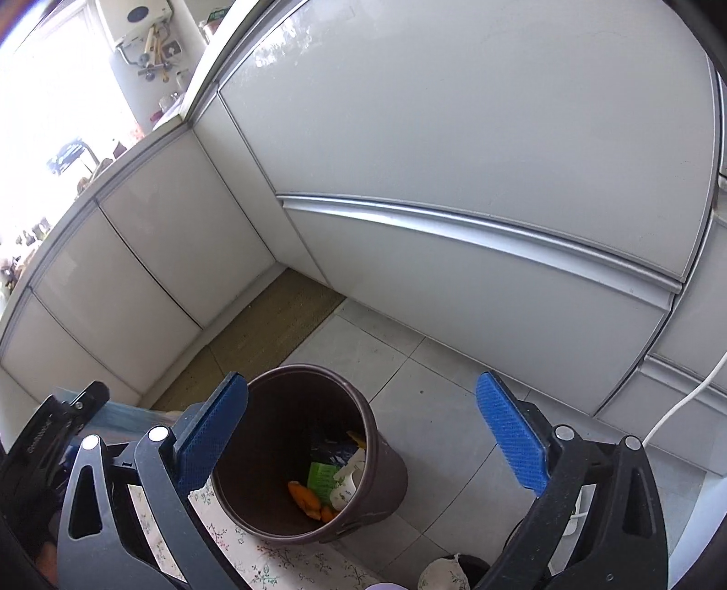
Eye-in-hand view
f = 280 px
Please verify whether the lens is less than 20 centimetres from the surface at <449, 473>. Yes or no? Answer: No
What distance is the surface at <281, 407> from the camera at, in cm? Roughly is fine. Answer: 44 centimetres
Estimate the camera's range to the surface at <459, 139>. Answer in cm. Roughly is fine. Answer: 22 centimetres
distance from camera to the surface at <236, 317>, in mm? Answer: 1065 millimetres
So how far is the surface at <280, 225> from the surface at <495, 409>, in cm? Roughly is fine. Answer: 76 centimetres
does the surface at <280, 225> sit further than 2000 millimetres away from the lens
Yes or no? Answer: No
